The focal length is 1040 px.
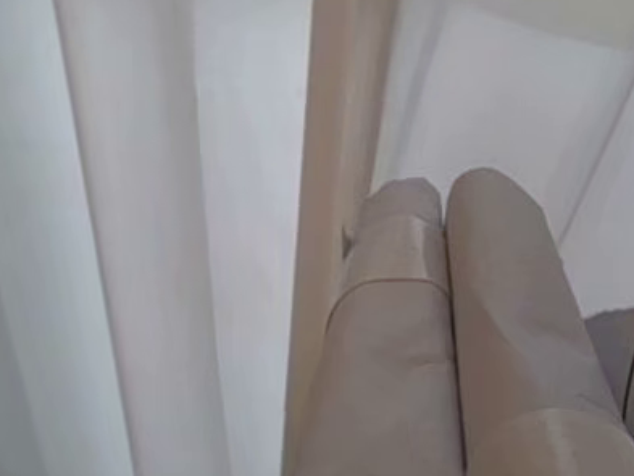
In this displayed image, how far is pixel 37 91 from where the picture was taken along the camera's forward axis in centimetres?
61.0

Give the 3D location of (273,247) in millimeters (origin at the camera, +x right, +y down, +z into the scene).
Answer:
(-27, 7, 656)

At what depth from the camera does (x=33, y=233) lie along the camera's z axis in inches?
27.49

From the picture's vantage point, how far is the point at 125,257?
68.0cm

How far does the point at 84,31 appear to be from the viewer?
561mm

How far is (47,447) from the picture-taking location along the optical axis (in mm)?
891

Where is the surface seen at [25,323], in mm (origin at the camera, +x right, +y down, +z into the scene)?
(-212, 63, 765)

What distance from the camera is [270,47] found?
547 mm

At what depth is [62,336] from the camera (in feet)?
2.537

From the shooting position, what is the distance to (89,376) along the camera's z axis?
81.2 centimetres

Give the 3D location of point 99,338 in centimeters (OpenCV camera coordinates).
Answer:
(-16.0, 7.4, 77.4)

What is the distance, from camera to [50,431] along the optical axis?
34.21 inches
